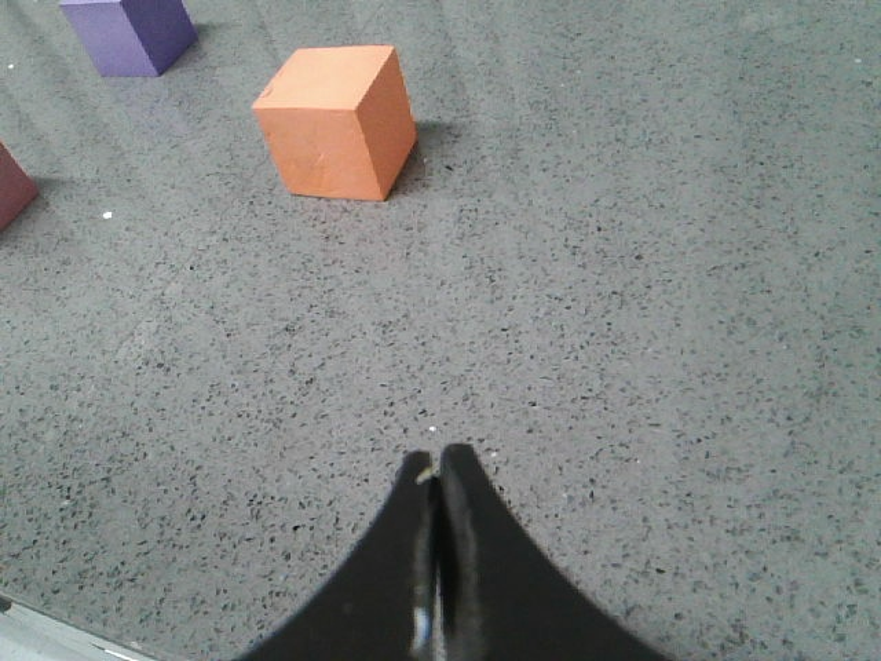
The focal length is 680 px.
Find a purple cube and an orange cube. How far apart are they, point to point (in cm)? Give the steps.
Purple cube: at (132, 37), depth ≈ 51.2 cm
Orange cube: at (335, 117), depth ≈ 34.3 cm
Gap across the image ≈ 20.6 cm
Depth gap = 51.2 - 34.3 = 16.9 cm
Distance = √(gap across the image² + depth gap²) = √(20.6² + 16.9²) = 26.6 cm
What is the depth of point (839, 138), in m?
0.344
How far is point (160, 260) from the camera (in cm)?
38.2
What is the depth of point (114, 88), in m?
0.534
